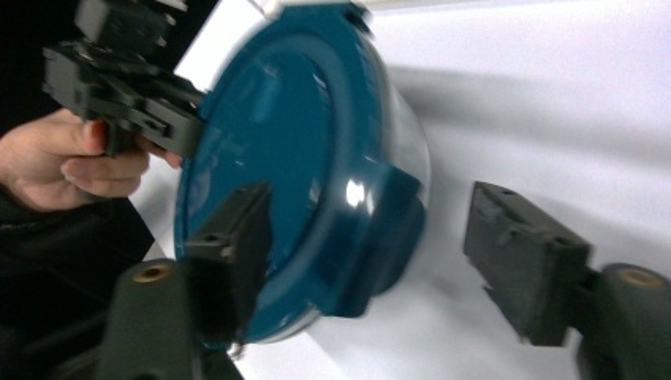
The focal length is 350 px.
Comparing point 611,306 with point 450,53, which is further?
point 450,53

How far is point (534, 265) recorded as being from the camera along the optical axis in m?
0.070

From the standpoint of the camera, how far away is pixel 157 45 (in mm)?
265

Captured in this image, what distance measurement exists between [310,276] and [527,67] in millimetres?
153

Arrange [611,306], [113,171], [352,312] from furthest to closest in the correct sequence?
[113,171], [352,312], [611,306]

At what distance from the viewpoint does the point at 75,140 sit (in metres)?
0.232

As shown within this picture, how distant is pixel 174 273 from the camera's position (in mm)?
68

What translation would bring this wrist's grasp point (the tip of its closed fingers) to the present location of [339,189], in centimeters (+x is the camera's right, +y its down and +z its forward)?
(-0.7, -0.7, 1.1)

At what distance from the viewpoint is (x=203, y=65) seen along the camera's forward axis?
0.470 meters

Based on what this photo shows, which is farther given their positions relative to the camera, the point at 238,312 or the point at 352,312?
the point at 352,312

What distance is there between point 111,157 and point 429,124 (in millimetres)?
219

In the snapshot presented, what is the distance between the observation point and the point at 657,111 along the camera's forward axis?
5.33 inches

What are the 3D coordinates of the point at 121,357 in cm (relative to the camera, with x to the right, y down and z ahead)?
(-3.2, 2.5, 5.1)

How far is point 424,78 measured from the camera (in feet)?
0.712

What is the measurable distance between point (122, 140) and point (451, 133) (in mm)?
223

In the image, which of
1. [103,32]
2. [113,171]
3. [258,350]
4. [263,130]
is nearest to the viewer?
[263,130]

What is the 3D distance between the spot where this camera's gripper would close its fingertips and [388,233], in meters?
0.013

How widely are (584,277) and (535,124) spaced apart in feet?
0.381

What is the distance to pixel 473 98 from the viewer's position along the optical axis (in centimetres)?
18.9

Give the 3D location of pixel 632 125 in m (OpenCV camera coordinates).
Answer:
(0.121, -0.026, 0.139)

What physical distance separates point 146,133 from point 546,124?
0.218 metres

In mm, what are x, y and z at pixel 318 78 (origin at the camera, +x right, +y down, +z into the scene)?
(-7, -48, 149)

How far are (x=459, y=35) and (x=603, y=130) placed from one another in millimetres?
106

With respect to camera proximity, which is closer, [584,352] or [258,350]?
[584,352]

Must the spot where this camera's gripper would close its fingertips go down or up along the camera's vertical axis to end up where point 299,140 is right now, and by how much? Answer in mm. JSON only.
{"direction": "up", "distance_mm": 28}

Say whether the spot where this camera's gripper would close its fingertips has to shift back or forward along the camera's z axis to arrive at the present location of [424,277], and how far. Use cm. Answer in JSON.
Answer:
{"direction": "forward", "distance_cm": 5.3}

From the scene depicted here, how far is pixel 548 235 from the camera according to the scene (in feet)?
0.226
